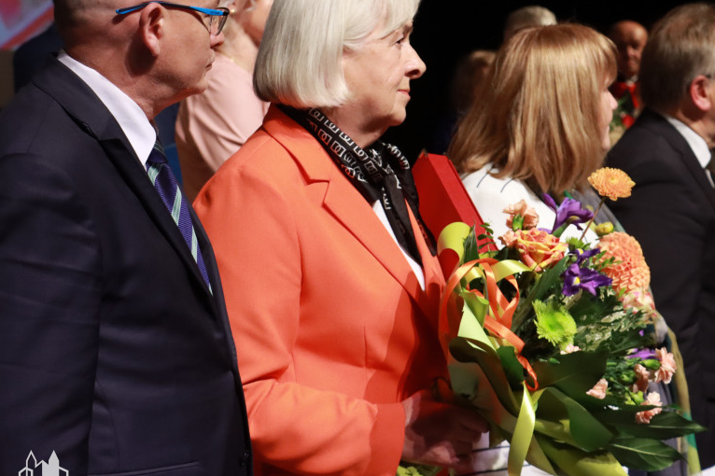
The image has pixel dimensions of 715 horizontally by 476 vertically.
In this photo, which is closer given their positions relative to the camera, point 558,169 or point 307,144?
point 307,144

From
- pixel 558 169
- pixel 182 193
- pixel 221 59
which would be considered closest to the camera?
pixel 182 193

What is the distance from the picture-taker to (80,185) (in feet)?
3.81

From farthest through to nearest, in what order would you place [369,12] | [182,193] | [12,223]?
[369,12]
[182,193]
[12,223]

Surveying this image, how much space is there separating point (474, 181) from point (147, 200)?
1.07 meters

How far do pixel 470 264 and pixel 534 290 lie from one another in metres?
0.11

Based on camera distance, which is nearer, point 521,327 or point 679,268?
point 521,327

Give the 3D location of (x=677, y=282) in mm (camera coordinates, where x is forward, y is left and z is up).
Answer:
(2395, -795, -110)

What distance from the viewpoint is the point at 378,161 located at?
70.9 inches

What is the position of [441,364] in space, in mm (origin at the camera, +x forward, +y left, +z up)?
(1753, -153, -229)

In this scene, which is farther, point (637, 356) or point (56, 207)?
point (637, 356)

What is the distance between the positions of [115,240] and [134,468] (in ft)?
0.94

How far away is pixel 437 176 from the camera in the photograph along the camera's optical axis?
1881mm

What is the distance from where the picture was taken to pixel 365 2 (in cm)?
169

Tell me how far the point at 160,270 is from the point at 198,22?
373mm

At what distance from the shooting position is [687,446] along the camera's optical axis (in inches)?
89.4

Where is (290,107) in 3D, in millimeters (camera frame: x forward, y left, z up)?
(1755, 122, 237)

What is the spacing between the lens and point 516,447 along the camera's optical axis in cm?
147

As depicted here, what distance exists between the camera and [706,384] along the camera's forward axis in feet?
8.30

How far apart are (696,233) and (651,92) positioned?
542 millimetres

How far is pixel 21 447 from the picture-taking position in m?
1.09

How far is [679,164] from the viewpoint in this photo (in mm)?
2564

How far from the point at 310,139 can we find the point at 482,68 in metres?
2.48
